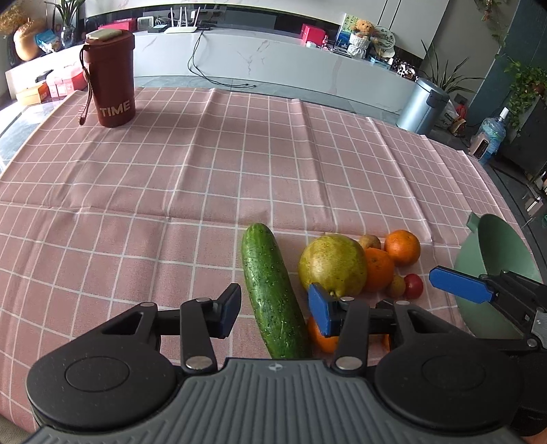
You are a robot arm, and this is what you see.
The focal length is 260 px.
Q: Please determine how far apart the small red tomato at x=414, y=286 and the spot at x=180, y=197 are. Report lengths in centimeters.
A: ~28.4 centimetres.
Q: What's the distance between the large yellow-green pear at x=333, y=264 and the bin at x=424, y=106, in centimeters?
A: ~160.9 centimetres.
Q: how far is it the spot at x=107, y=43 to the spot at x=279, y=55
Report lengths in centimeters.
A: ~139.0 centimetres.
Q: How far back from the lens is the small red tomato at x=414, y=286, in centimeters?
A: ~25.0 centimetres.
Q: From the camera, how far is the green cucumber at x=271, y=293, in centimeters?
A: ~20.4 centimetres.
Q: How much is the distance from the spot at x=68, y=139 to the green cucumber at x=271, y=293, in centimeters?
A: ~41.8 centimetres.
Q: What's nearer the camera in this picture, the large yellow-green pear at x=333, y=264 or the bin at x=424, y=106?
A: The large yellow-green pear.
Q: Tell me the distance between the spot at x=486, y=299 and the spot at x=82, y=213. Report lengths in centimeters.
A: ~40.7 centimetres.
